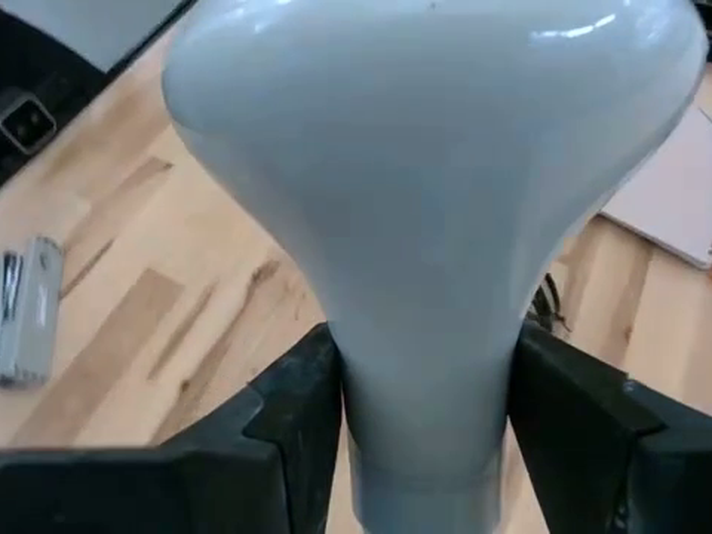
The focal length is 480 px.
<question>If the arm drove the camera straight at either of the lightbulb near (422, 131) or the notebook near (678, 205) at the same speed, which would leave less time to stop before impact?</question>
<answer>the lightbulb</answer>
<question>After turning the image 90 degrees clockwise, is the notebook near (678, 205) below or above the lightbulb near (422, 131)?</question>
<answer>below</answer>
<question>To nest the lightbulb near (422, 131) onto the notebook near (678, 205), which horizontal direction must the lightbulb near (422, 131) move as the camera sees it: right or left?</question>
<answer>right</answer>
